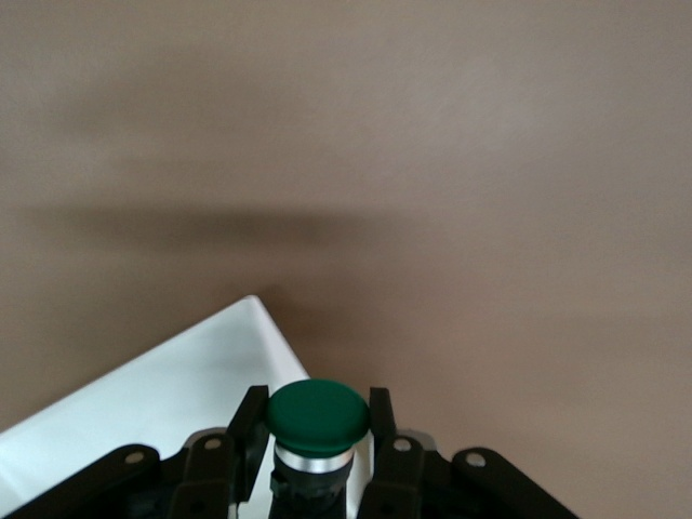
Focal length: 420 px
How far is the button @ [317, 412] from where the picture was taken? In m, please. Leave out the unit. 0.148
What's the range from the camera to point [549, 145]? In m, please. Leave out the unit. 0.331
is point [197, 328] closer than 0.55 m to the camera Yes
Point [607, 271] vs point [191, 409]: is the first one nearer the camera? No
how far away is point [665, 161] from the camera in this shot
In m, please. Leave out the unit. 0.330
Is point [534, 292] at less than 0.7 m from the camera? Yes
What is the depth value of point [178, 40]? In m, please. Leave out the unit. 0.323
